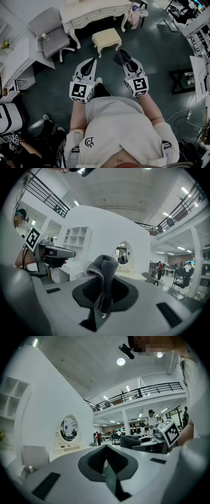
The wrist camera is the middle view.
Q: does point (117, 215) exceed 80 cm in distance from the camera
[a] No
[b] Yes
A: [b]
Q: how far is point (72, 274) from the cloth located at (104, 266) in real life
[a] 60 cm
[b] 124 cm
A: [b]
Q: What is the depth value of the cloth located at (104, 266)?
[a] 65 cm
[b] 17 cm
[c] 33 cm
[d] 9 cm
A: [d]
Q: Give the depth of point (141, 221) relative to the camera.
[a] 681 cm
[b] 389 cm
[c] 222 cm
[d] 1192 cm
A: [b]
